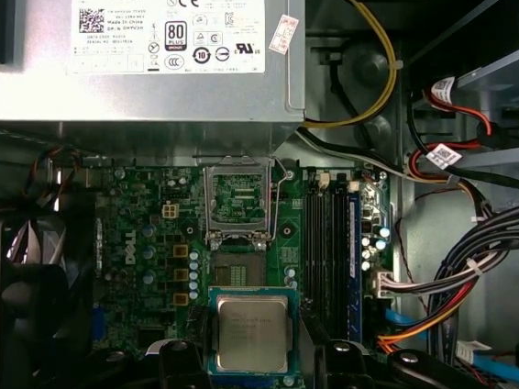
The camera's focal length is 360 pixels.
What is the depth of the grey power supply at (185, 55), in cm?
14.6
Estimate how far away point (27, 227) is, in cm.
18.4
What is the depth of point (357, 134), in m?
0.295
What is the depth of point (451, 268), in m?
0.232
